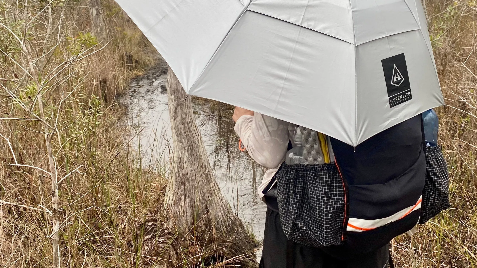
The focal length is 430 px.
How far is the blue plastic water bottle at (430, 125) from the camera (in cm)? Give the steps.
Endpoints: (429, 109), (433, 146)
Real size: about 11.8 cm
Size in the image = sqrt((433 - 429)^2 + (146 - 109)^2) = 37 px
Depth = focal length * real size / size in the image = 430 * 11.8 / 37 = 137.1 cm
